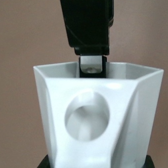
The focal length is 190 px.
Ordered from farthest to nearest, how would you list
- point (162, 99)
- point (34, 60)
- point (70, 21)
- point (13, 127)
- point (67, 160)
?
point (34, 60)
point (13, 127)
point (162, 99)
point (70, 21)
point (67, 160)

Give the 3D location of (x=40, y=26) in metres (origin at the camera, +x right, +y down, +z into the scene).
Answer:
(-0.137, -0.186, 0.655)

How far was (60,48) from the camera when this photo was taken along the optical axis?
62.6cm

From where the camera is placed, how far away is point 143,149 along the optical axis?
0.392 feet

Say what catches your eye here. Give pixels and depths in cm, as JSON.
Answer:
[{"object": "cup", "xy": [98, 140], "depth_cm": 9.5}]

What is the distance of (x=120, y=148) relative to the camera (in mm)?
102

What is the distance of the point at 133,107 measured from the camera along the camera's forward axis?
9.9 cm

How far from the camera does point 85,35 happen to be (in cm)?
13.3

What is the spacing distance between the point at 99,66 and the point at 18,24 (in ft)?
1.94

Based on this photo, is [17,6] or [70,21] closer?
[70,21]

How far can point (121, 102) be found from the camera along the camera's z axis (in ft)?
0.31

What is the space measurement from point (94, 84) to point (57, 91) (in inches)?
0.74

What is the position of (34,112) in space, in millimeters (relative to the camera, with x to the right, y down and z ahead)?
(-143, 86, 583)

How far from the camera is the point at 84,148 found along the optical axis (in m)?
0.10

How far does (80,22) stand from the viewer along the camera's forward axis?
0.420 ft

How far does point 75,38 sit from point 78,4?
23 mm

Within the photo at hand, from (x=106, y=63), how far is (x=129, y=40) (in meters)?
0.48

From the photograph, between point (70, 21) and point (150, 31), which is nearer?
point (70, 21)
